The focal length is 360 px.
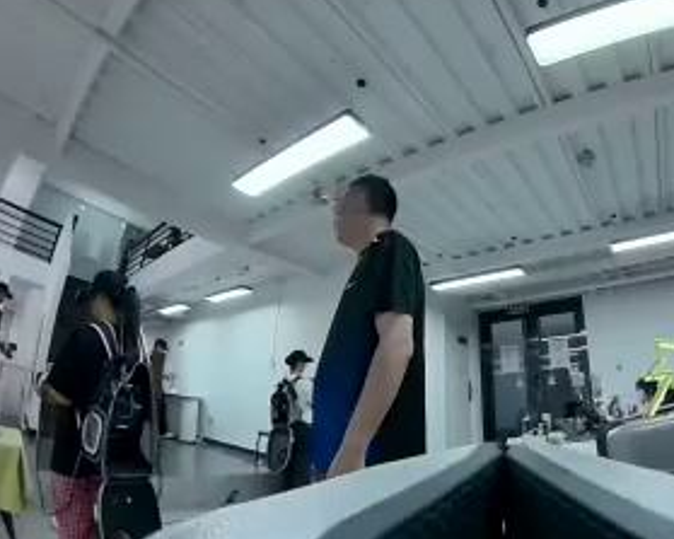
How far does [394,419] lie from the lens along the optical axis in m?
0.895

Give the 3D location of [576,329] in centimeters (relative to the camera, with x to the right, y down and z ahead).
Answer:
(285.0, 78.2, 376.2)

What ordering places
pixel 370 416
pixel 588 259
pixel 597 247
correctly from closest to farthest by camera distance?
pixel 370 416 → pixel 597 247 → pixel 588 259

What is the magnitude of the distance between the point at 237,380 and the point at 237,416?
1.679 ft

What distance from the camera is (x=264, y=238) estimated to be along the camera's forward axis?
4113 mm

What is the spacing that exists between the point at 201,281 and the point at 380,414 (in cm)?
563.4

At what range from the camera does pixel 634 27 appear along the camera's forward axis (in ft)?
3.377

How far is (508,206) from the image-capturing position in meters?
3.285

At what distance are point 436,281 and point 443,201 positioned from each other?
1.272 metres

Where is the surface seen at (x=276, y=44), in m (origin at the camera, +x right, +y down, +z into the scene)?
(-0.441, -1.308, 2.120)

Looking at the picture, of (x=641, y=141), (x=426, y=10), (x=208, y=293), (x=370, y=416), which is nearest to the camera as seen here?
(x=370, y=416)

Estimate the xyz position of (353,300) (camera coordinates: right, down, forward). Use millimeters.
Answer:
(43, 85, 1018)

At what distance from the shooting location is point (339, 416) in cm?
94.3

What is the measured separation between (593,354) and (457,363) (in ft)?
5.819

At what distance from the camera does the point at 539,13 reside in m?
1.485

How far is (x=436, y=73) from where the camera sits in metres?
2.071

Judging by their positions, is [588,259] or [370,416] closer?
[370,416]

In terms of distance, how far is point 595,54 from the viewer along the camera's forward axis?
156.7 cm

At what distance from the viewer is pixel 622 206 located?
284.3 cm

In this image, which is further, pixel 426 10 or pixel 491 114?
pixel 491 114

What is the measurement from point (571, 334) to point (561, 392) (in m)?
0.752

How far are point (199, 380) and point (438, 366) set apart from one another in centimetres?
390.8

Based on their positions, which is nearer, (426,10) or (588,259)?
(426,10)
